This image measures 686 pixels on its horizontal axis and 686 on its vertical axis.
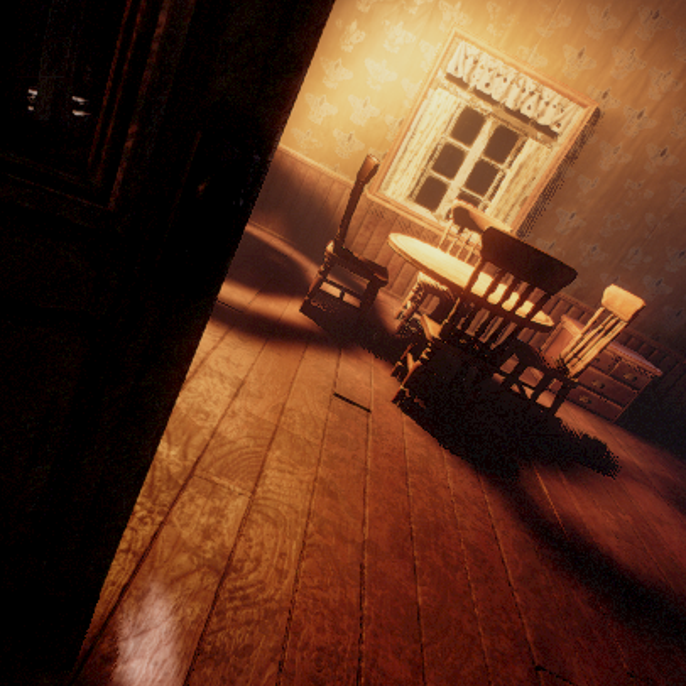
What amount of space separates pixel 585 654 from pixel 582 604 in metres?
0.36

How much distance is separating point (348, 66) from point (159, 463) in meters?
4.92

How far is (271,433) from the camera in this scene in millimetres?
2510

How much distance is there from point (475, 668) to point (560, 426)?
11.5 feet

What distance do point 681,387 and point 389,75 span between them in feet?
15.4

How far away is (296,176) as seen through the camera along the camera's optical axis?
5.99 meters

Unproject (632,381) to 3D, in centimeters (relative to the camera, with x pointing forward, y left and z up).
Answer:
(582, -295, -43)

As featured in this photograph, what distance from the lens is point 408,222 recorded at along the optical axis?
6086mm

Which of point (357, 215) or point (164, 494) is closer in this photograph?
point (164, 494)

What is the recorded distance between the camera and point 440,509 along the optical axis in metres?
2.64

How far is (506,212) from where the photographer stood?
19.7 ft

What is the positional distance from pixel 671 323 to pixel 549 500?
3916 millimetres

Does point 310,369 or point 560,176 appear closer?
point 310,369

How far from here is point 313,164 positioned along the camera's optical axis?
19.5 feet

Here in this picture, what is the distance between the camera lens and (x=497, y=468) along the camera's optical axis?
343cm

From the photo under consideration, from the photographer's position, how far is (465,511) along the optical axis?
275 centimetres

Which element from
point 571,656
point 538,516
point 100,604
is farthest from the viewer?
point 538,516

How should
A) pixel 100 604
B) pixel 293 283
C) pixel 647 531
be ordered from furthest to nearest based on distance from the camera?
pixel 293 283 > pixel 647 531 > pixel 100 604

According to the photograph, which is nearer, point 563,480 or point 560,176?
point 563,480

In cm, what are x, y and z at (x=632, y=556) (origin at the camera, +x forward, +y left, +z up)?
(323, -172, -129)

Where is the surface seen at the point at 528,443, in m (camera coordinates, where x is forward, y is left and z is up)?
(4.06, -1.36, -0.76)

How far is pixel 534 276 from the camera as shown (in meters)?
3.22

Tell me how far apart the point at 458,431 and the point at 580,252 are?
3365 millimetres
